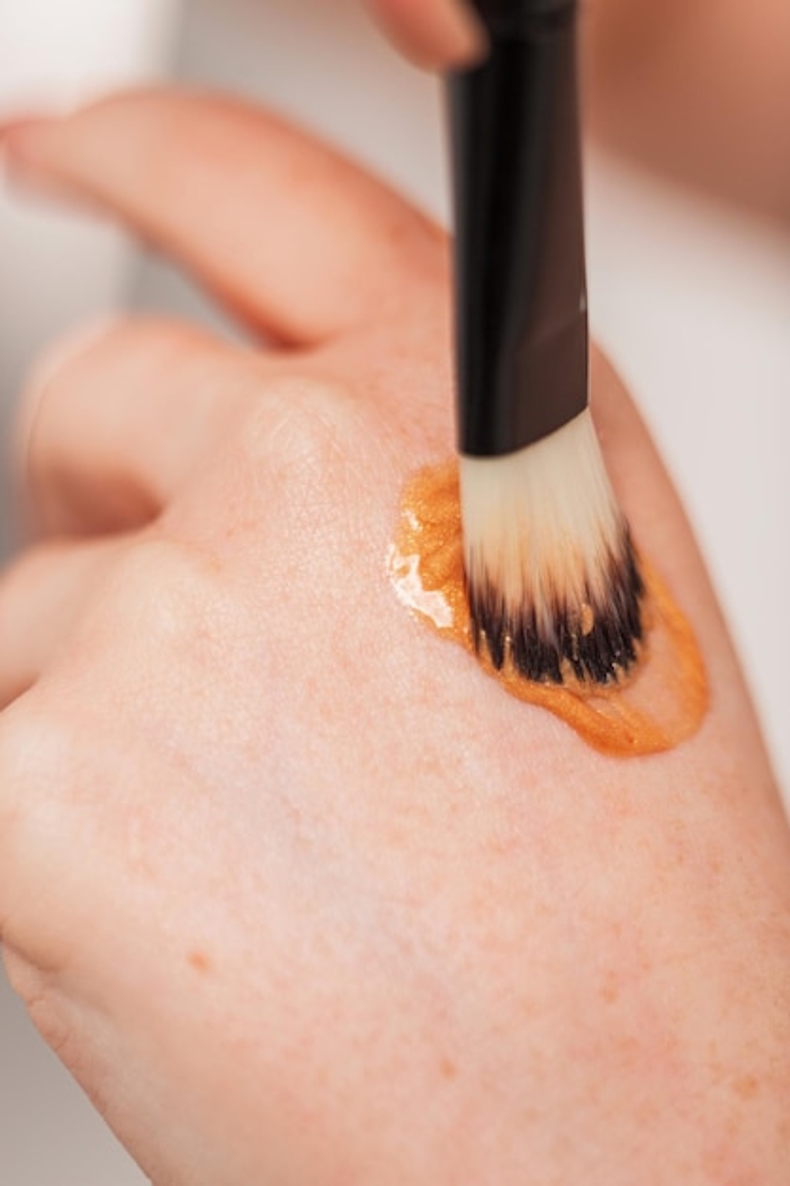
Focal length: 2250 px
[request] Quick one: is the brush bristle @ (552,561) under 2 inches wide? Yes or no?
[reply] yes
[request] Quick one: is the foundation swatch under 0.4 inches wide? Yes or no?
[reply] no
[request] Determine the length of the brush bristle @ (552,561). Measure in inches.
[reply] 1.0 inches
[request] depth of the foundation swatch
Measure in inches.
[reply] 9.8 inches
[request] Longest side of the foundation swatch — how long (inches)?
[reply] 1.6 inches
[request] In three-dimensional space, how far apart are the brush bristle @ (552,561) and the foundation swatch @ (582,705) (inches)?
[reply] 0.7 inches
